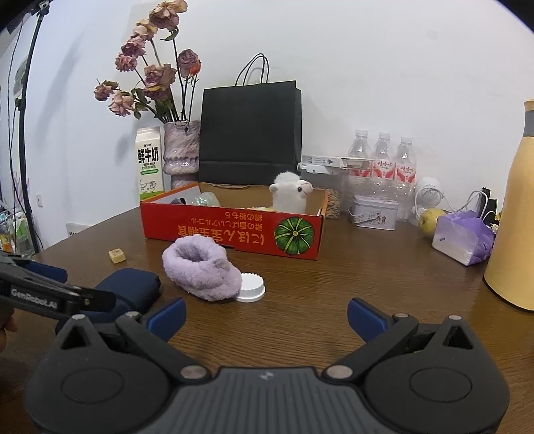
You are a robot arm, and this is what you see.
Set the gripper width for the white lid at x=250, y=288: how wide is it? 2.8 centimeters.
Which is nearer to us in this shot, the white lid at x=250, y=288 or the tin at x=375, y=211? The white lid.
How far from the tin at x=375, y=211 is the white lid at x=250, y=288? 37.1 centimeters.
